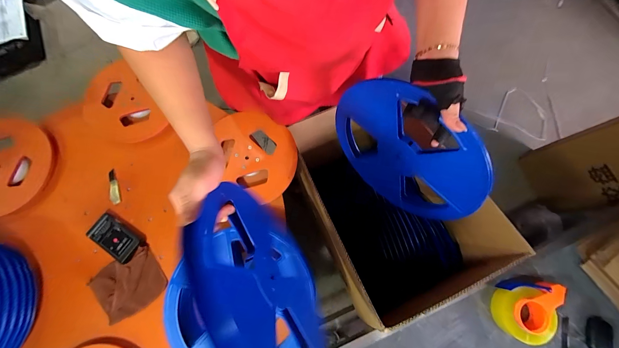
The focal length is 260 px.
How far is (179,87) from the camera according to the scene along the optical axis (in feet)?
1.19

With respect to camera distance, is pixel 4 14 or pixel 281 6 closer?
pixel 281 6

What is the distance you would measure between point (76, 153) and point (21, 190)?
6.29 inches

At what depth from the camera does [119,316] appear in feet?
2.09

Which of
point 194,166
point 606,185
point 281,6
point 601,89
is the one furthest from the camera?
point 601,89

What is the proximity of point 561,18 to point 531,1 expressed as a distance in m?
0.22

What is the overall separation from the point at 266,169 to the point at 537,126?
4.719ft

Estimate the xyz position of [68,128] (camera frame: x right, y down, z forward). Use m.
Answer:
(-0.684, -0.129, 0.737)

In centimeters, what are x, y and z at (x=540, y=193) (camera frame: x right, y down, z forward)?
(103.8, 8.7, 116.9)

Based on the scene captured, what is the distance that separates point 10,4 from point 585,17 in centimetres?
305.9

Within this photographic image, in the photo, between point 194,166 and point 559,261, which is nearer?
point 194,166

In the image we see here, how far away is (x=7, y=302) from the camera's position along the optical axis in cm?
57.7

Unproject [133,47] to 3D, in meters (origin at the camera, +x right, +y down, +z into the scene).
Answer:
(-0.203, -0.146, 0.300)

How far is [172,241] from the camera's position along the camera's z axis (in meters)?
0.71

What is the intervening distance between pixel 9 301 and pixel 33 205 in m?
0.24

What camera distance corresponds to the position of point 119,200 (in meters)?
0.72

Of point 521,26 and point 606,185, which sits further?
point 521,26

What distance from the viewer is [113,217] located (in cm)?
69.3

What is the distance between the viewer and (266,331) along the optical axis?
32.5 centimetres

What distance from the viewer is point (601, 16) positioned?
1.43 meters

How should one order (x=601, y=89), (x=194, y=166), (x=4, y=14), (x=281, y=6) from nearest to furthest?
1. (x=281, y=6)
2. (x=194, y=166)
3. (x=4, y=14)
4. (x=601, y=89)

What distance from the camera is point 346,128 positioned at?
0.59 m

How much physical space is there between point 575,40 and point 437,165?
6.103 ft
